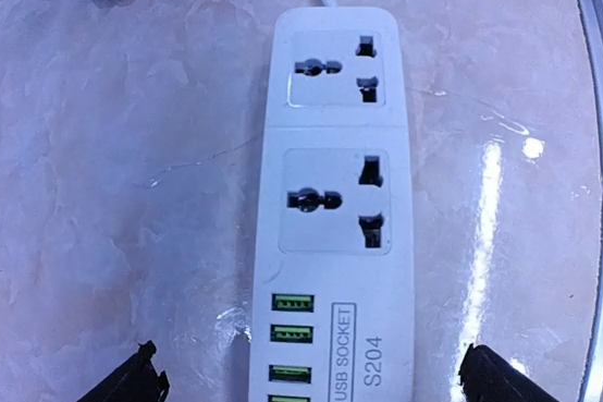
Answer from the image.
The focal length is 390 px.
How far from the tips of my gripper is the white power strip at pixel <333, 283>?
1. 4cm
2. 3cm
2

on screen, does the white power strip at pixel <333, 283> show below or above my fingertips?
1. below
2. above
2

